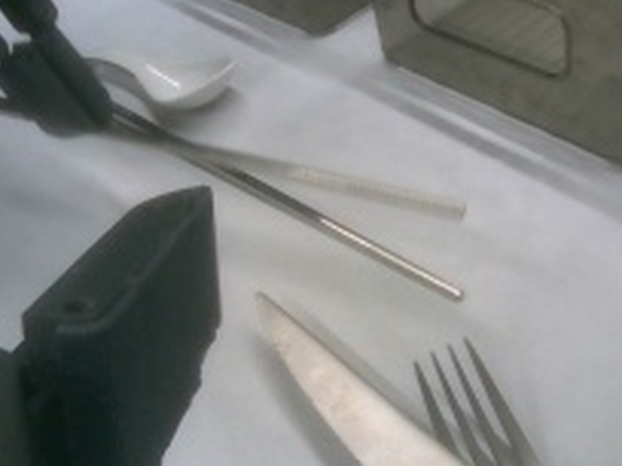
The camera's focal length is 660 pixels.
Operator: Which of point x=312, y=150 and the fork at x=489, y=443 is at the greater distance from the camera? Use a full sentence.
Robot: Comparing point x=312, y=150 with the fork at x=489, y=443, the object at greater depth is point x=312, y=150.
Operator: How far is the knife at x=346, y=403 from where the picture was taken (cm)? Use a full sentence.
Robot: The distance from the camera to the knife at x=346, y=403 is 19.5 centimeters.
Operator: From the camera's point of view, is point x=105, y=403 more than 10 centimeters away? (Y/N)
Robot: N.
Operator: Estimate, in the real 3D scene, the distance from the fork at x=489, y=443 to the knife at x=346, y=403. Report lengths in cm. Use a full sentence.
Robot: In the real scene, the fork at x=489, y=443 and the knife at x=346, y=403 are separated by 4.2 centimeters, point to point.
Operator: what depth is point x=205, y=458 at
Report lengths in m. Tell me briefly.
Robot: Point x=205, y=458 sits 0.209 meters from the camera.
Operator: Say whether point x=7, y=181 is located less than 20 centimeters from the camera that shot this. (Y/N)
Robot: N.
